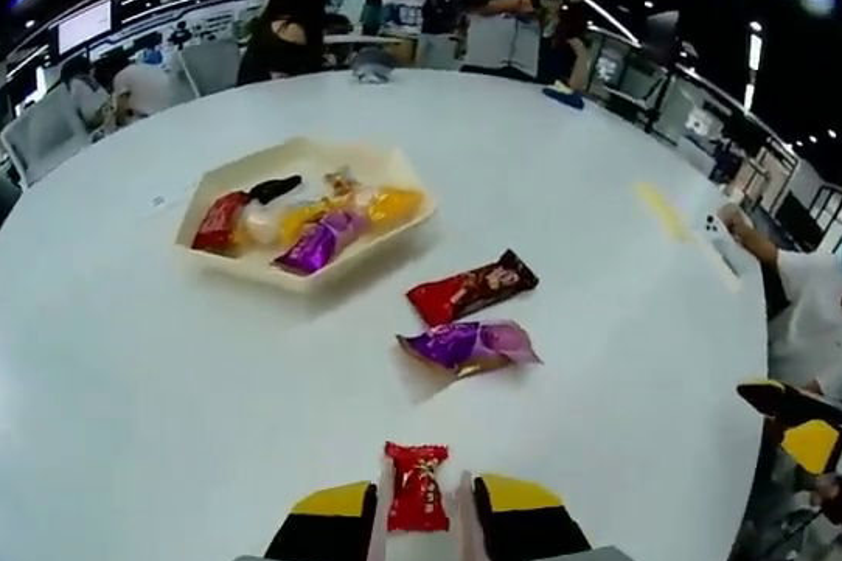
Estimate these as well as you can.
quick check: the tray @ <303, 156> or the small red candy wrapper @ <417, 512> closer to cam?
The small red candy wrapper
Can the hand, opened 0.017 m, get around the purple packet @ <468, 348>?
No
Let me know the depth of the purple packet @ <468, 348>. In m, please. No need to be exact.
0.18 m
